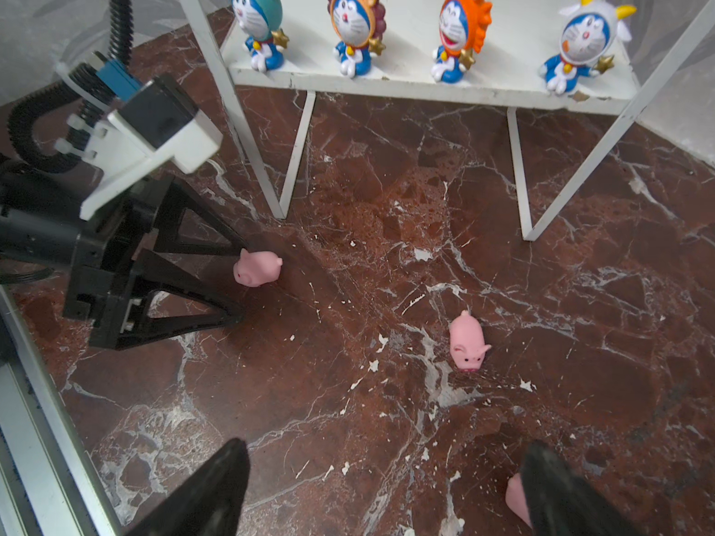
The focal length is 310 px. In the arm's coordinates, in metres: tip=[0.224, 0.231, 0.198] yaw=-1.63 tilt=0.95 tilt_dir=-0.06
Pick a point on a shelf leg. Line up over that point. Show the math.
Shelf leg: at (708, 18)
Where the gripper would land: (378, 450)
Error right in the picture ≈ 0.173 m
Error up in the picture ≈ 0.189 m
Picture right, in the arm's axes = (cos(yaw), sin(yaw)) = (cos(-1.63), sin(-1.63)) = (-0.059, -0.998)
Picture up, in the arm's axes = (-sin(yaw), cos(yaw)) = (0.998, -0.059)
Move = error right × picture right + error up × picture up = 0.173 × (-0.059, -0.998) + 0.189 × (0.998, -0.059) = (0.178, -0.184) m
New position = tip + move = (0.224, 0.231) + (0.178, -0.184) = (0.402, 0.047) m
Length of the move = √(0.178² + (-0.184)²) = 0.256 m
Lined up before the move (within 0.02 m)? 0.256 ≥ 0.02, so no
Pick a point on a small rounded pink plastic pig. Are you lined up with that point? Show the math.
Small rounded pink plastic pig: at (467, 336)
Where the gripper would land: (378, 450)
Error right in the picture ≈ 0.080 m
Error up in the picture ≈ 0.086 m
Picture right, in the arm's axes = (cos(yaw), sin(yaw)) = (cos(-1.63), sin(-1.63)) = (-0.059, -0.998)
Picture up, in the arm's axes = (-sin(yaw), cos(yaw)) = (0.998, -0.059)
Move = error right × picture right + error up × picture up = 0.080 × (-0.059, -0.998) + 0.086 × (0.998, -0.059) = (0.081, -0.085) m
New position = tip + move = (0.224, 0.231) + (0.081, -0.085) = (0.305, 0.146) m
Length of the move = √(0.081² + (-0.085)²) = 0.117 m
Lined up (within 0.02 m)? 0.117 ≥ 0.02, so no
